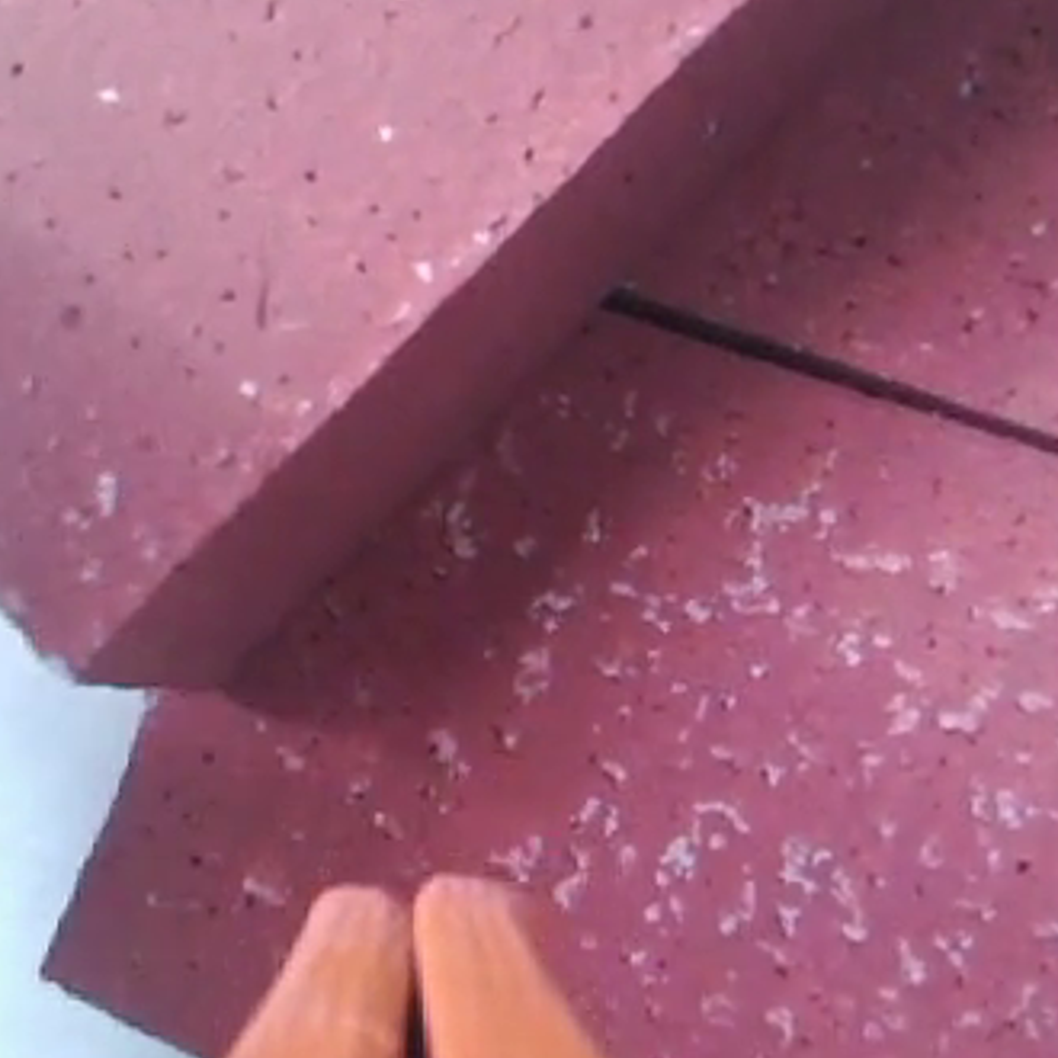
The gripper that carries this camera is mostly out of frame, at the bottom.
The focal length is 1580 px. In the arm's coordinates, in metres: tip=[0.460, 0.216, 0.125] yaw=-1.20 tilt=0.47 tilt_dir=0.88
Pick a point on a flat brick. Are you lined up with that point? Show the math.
Flat brick: pixel (851, 908)
Spot straight below the gripper: (576, 859)
Error right in the image: about 0.036 m
Error up in the image: about -0.004 m
Image right, in the arm's axes = (cos(yaw), sin(yaw)) = (cos(-1.20), sin(-1.20)) = (0.362, -0.932)
Image up, in the arm's axes = (-sin(yaw), cos(yaw)) = (0.932, 0.362)
Move = error right * image right + error up * image up = 0.036 * (0.362, -0.932) + (-0.004) * (0.932, 0.362) = (0.009, -0.035) m
Target = tip + move = (0.460, 0.216) + (0.009, -0.035) = (0.469, 0.181) m
Length of the move = sqrt(0.009^2 + (-0.035)^2) = 0.036 m
Lined up (within 0.02 m)? 0.036 >= 0.02, so no
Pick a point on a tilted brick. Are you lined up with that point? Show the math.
Tilted brick: pixel (213, 203)
Spot straight below the gripper: (576, 859)
Error right in the image: about -0.037 m
Error up in the image: about 0.077 m
Image right, in the arm's axes = (cos(yaw), sin(yaw)) = (cos(-1.20), sin(-1.20)) = (0.362, -0.932)
Image up, in the arm's axes = (-sin(yaw), cos(yaw)) = (0.932, 0.362)
Move = error right * image right + error up * image up = -0.037 * (0.362, -0.932) + 0.077 * (0.932, 0.362) = (0.058, 0.062) m
Target = tip + move = (0.460, 0.216) + (0.058, 0.062) = (0.518, 0.278) m
Length of the move = sqrt(0.058^2 + 0.062^2) = 0.085 m
Lined up (within 0.02 m)? 0.085 >= 0.02, so no
